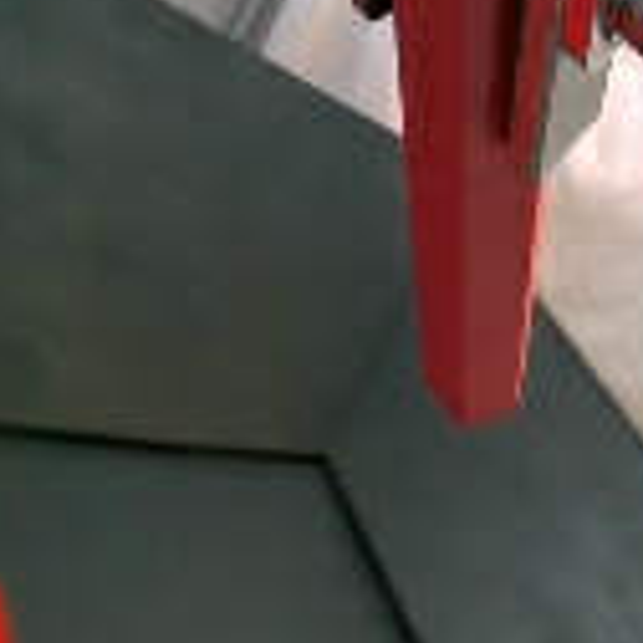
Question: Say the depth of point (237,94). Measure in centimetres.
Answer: 55

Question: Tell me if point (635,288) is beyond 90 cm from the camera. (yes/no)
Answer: no

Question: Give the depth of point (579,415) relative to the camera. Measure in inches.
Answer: 23

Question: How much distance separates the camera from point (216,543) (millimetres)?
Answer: 495

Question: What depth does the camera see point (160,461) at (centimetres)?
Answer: 51

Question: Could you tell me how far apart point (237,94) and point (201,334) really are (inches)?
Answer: 5

